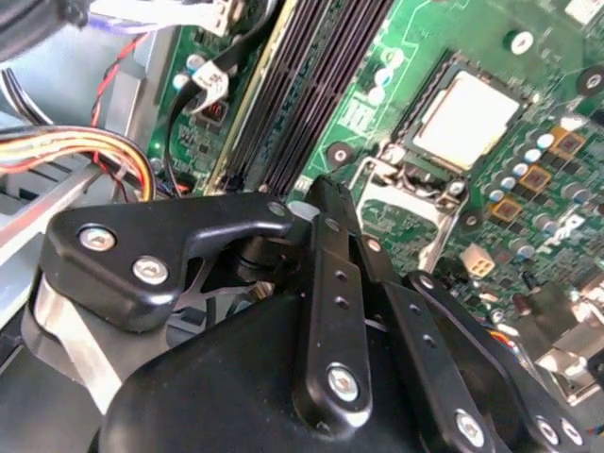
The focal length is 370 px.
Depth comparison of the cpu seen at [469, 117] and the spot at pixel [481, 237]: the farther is the spot at pixel [481, 237].
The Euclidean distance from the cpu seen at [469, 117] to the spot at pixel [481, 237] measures 6.8 centimeters.
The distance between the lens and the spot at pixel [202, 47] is 14.5 centimeters.
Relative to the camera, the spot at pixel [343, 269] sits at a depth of 9.7 centimeters.
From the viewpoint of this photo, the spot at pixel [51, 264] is 6.8 centimeters away.
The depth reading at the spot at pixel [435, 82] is 14.9 centimeters.
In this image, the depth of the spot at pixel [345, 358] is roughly 6.9 centimeters.
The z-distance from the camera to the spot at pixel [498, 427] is 8.6 centimeters.
